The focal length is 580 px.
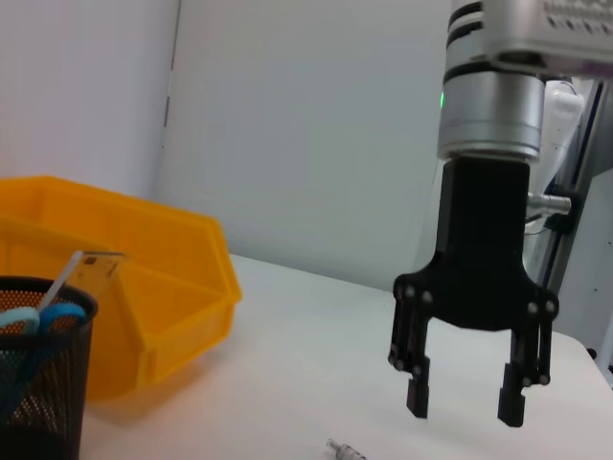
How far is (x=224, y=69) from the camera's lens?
0.833m

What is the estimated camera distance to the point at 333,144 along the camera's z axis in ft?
2.673

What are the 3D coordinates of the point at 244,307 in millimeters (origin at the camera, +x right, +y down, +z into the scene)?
(-62, 83, 648)

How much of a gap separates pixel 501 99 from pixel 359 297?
1.578 ft

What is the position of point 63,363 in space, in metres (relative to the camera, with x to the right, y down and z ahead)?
(-0.117, 0.065, 0.291)

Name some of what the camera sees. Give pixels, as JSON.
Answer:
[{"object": "clear ruler", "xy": [81, 273]}]

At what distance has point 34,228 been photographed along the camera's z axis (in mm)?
393

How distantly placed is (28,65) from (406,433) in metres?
0.457

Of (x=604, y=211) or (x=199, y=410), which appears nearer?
(x=199, y=410)

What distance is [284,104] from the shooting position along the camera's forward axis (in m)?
0.821

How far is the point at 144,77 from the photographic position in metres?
0.771

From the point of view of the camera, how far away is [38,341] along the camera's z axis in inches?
10.85

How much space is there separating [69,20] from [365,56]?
37.6cm

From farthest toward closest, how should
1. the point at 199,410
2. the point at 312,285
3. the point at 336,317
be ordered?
the point at 312,285, the point at 336,317, the point at 199,410

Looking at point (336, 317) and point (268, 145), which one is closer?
point (336, 317)

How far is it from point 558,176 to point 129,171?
155.8 centimetres

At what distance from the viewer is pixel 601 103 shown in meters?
1.817

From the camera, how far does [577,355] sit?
0.691 metres
